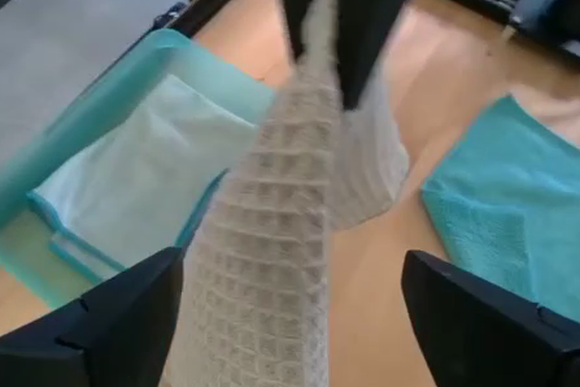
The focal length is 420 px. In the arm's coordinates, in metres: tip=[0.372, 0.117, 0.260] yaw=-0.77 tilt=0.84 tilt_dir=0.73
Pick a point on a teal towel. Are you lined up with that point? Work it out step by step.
Teal towel: pixel (546, 224)
Where the gripper would land, going straight down: (297, 270)
Offset right in the picture ≈ 0.296 m
Offset up in the picture ≈ 0.136 m
Picture right, in the arm's axes = (cos(yaw), sin(yaw)) = (cos(-0.77), sin(-0.77)) = (0.718, -0.696)
Picture up, in the arm's axes = (-sin(yaw), cos(yaw)) = (0.696, 0.718)
Move = offset right × picture right + offset up × picture up = 0.296 × (0.718, -0.696) + 0.136 × (0.696, 0.718) = (0.307, -0.108) m
Target = tip + move = (0.372, 0.117) + (0.307, -0.108) = (0.679, 0.009) m
Distance to move = √(0.307² + (-0.108)²) = 0.325 m
Lined up (within 0.02 m)? 0.325 ≥ 0.02, so no
